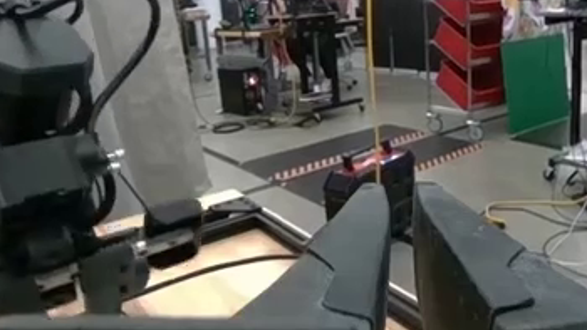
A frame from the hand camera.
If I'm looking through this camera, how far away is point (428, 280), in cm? That's 9.2 centimetres.
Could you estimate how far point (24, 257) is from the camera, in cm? Around 32.0 centimetres.
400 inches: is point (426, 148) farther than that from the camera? no
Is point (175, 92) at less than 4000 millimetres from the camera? yes
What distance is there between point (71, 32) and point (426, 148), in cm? Around 398.3 centimetres, point to point.
